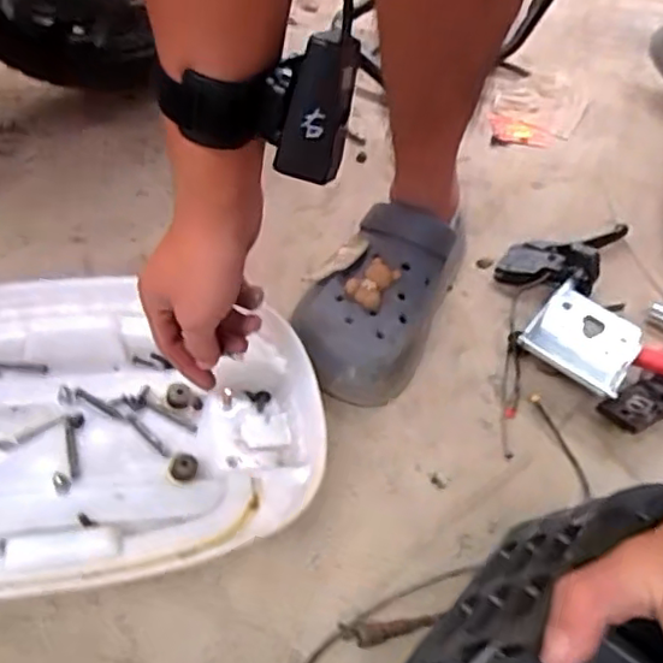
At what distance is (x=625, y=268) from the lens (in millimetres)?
762

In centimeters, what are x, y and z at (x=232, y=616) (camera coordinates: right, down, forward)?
(-6.6, 19.0, 45.4)

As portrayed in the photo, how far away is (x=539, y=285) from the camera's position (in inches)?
27.75

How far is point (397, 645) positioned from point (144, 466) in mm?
219

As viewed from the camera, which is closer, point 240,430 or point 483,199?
point 240,430

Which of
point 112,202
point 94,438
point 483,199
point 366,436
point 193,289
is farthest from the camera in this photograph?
point 483,199

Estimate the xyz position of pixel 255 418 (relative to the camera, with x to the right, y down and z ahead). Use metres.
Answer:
(-0.061, 0.070, 0.557)

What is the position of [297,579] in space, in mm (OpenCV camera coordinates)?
(-24, 173, 480)

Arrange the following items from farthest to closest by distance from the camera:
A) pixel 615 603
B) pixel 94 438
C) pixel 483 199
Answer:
pixel 483 199 > pixel 94 438 > pixel 615 603

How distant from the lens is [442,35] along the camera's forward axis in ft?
1.552

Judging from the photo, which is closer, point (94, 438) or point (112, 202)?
point (94, 438)

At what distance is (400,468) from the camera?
0.557 metres

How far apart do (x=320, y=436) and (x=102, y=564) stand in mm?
172

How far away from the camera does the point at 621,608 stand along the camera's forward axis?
0.260m

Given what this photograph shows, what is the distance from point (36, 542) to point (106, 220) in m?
0.370

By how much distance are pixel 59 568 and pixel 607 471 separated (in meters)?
0.432

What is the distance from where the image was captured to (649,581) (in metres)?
0.262

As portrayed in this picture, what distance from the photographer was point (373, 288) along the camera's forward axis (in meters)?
0.602

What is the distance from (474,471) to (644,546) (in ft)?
0.956

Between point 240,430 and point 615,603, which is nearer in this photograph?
point 615,603

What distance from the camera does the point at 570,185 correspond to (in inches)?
33.59

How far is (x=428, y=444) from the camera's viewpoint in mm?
578

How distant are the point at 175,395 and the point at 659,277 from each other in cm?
51.3
